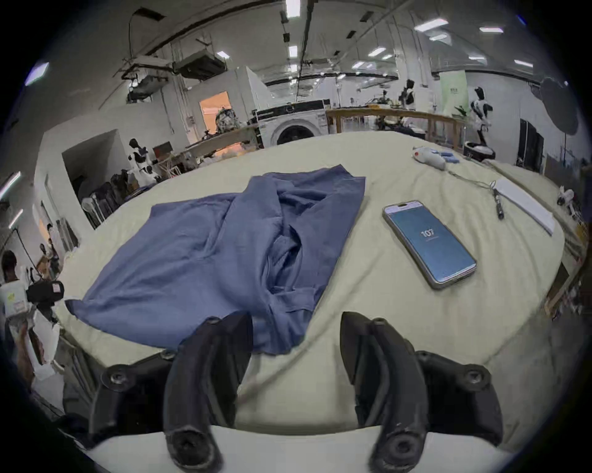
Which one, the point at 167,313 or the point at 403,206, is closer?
the point at 167,313

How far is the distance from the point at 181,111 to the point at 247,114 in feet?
7.665

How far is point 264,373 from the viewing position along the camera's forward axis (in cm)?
12.0

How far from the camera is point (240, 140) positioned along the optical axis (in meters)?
1.520

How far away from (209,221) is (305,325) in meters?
0.276

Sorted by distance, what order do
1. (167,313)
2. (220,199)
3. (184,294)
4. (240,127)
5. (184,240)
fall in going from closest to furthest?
(167,313)
(184,294)
(184,240)
(220,199)
(240,127)

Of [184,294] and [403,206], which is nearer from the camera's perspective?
[184,294]

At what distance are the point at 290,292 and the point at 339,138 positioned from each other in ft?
3.007

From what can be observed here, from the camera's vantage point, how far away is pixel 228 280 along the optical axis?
0.179 meters

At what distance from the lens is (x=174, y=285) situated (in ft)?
0.666

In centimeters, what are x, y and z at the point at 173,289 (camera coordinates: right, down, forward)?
(-16.8, 7.3, 19.7)

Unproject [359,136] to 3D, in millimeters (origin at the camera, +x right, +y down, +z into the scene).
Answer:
(341, -539, 801)

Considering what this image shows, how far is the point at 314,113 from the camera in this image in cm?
124.8

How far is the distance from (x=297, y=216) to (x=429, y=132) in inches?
113.37

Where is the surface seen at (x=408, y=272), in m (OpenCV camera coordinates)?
(0.123, 0.039, 0.164)

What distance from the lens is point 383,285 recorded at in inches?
6.36

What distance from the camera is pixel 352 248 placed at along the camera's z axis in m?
0.208

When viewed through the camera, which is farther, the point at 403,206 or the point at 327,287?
the point at 403,206

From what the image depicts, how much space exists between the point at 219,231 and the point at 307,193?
164 millimetres

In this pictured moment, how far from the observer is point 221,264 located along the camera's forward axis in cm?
20.3

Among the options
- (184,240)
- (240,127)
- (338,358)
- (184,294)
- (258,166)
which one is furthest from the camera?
(240,127)

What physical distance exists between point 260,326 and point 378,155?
56.8cm

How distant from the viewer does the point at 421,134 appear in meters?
2.900
